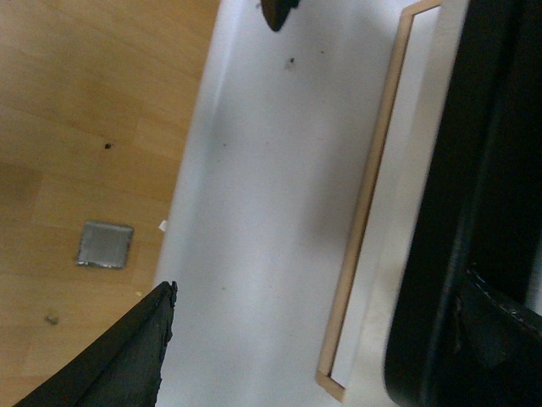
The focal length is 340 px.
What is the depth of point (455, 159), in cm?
9.6
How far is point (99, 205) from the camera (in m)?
0.85
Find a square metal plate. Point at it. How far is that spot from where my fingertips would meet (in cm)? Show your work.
Where the fingertips would meet: pixel (297, 283), depth: about 10.0 cm
Square metal plate: pixel (104, 246), depth: about 86.1 cm
Ahead = object depth - fingertip depth = 86.1 - 10.0 = 76.1 cm
Right of the fingertips: about -43.6 cm
Down from the fingertips: about 7.7 cm
Straight-line distance = sqrt(ahead^2 + right^2 + down^2) = sqrt(76.1^2 + (-43.6)^2 + 7.7^2) = 88.0 cm
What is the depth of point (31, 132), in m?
0.79
